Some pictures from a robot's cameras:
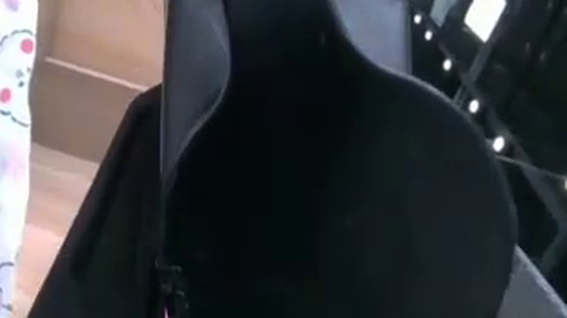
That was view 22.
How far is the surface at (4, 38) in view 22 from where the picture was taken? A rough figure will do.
Estimated at 424 millimeters.
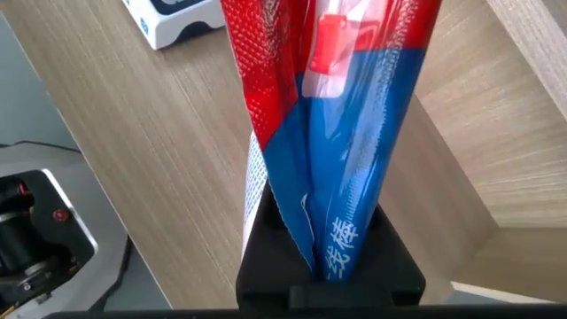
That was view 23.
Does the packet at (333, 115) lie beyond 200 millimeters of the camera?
no
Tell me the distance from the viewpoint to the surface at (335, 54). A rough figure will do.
It's about 61 millimeters away.
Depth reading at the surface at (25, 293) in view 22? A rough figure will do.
I'd say 610 millimeters.
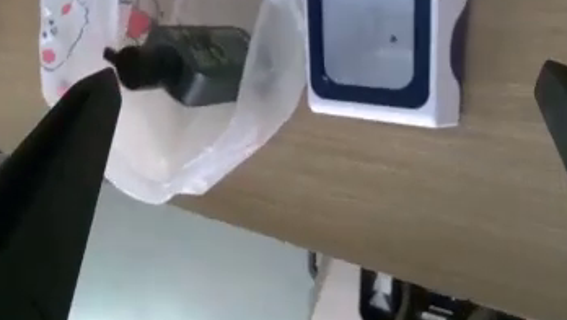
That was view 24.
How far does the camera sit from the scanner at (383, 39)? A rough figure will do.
The scanner at (383, 39) sits about 316 millimeters away.
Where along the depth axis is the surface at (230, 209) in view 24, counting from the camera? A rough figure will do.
That's 483 millimeters.
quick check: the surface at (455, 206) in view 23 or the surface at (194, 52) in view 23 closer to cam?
Looks like the surface at (194, 52) in view 23.
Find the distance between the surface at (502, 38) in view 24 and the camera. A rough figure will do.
Close to 329 millimeters.
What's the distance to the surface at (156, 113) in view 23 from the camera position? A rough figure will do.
It's 345 millimeters away.
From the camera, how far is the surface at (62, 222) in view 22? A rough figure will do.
Maybe 730 millimeters.
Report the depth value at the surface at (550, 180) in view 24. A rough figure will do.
That's 327 millimeters.
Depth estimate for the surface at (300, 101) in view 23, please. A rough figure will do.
Its depth is about 70 millimeters.
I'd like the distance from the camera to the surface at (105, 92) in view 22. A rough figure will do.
Roughly 813 millimeters.
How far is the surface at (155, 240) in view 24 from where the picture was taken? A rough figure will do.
1681 millimeters from the camera.
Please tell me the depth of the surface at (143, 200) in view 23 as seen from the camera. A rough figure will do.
The surface at (143, 200) in view 23 sits about 318 millimeters away.
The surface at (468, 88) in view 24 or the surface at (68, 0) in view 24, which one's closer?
The surface at (468, 88) in view 24 sits closer.
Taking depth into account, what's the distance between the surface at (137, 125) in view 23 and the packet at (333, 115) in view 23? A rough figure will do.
Roughly 326 millimeters in a straight line.
